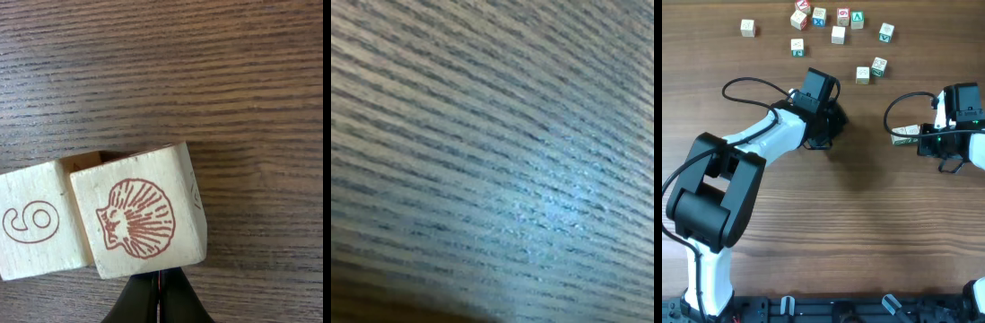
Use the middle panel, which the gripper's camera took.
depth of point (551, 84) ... 9 cm
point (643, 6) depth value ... 9 cm
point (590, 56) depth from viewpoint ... 9 cm
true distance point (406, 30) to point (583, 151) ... 4 cm
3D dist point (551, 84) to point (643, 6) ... 2 cm
